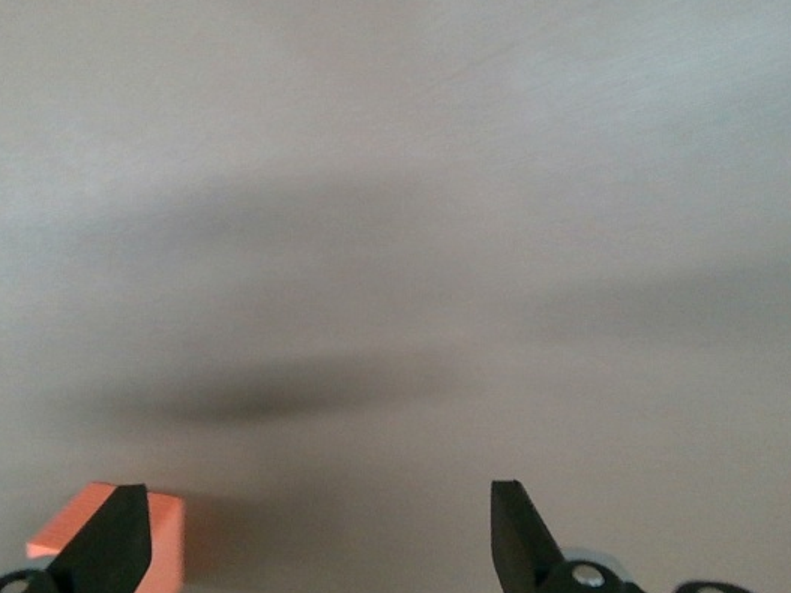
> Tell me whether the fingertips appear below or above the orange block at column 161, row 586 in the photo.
Above
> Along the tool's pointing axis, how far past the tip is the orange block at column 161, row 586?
Roughly 6.0 inches
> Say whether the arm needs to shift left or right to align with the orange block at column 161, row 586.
Left
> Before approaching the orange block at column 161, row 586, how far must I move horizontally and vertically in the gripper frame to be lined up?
Left 4.0 inches / down 5.3 inches
